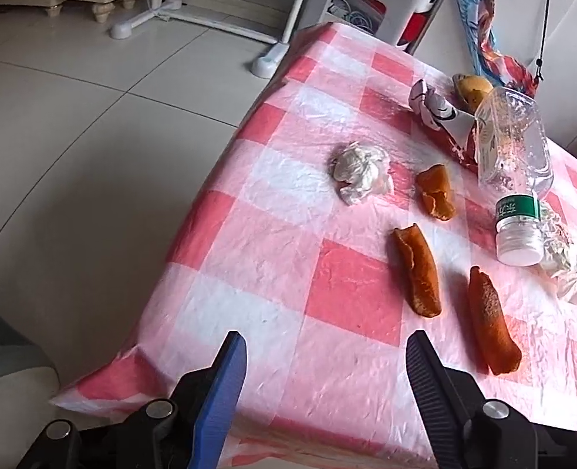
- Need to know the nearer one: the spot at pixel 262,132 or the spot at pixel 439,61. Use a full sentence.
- Looking at the spot at pixel 262,132 and the spot at pixel 439,61, what sits nearer the lens is the spot at pixel 262,132.
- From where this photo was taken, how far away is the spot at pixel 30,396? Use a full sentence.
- The spot at pixel 30,396 has a depth from the camera of 12.8 in.
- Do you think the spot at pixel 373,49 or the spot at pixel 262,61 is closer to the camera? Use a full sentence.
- In the comparison between the spot at pixel 373,49 and the spot at pixel 262,61, the closer to the camera is the spot at pixel 373,49.
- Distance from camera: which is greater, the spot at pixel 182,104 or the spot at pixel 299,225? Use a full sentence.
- Between the spot at pixel 182,104 and the spot at pixel 299,225, the greater distance from the camera belongs to the spot at pixel 182,104.
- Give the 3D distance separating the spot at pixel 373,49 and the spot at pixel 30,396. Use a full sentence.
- A string stretched from the spot at pixel 373,49 to the spot at pixel 30,396 would measure 24.4 in.
